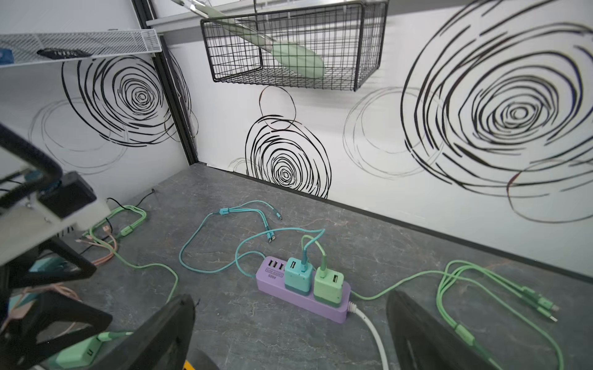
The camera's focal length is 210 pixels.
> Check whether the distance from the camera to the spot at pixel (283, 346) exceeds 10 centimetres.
Yes
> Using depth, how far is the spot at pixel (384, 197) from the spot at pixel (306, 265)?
30.7 centimetres
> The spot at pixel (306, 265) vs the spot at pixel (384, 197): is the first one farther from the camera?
No
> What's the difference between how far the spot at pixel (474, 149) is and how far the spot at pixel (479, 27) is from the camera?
7.2 centimetres
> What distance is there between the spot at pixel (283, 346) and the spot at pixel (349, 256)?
19.3 centimetres
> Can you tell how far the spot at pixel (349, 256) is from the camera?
41.9 centimetres
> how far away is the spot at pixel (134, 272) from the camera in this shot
42.3 centimetres
